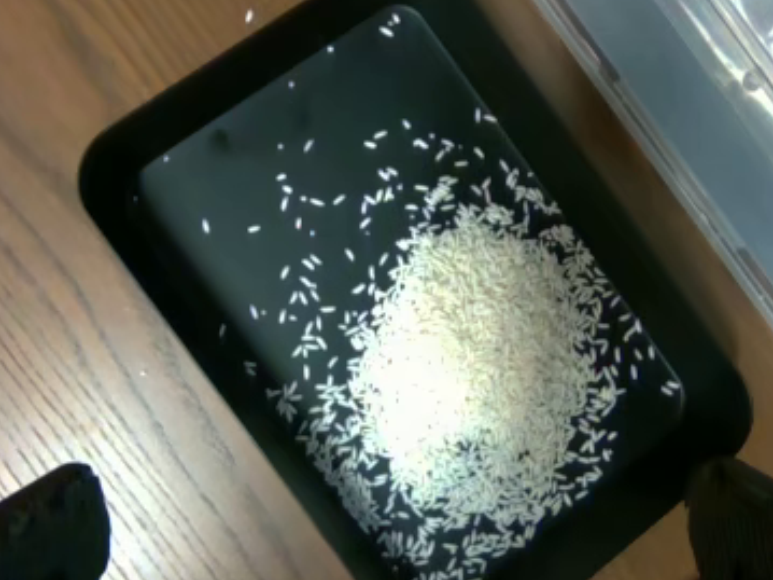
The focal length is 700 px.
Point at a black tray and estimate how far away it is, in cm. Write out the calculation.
Position in the image: (324, 80)
Opposite edges: (238, 46), (604, 563)
Span in pixels = √((604 − 238)² + (563 − 46)²) = 633 px
Physical span ≈ 28.8 cm
Distance from the camera = focal length × physical span / span in pixels = 700 × 28.8 / 633 = 31.8 cm
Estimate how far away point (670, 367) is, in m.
0.344
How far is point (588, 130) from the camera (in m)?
0.347
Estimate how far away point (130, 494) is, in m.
0.310
